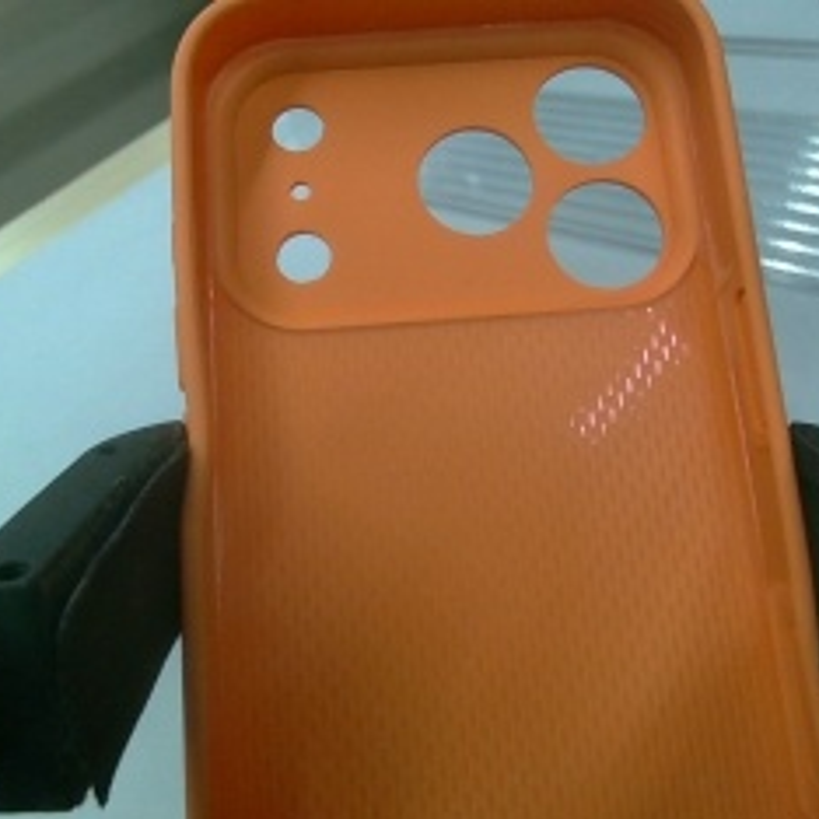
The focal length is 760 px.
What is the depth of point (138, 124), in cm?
154.3
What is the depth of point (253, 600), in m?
0.089
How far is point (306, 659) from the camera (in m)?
0.088
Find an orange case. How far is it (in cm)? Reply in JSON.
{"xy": [498, 621], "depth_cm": 8.9}
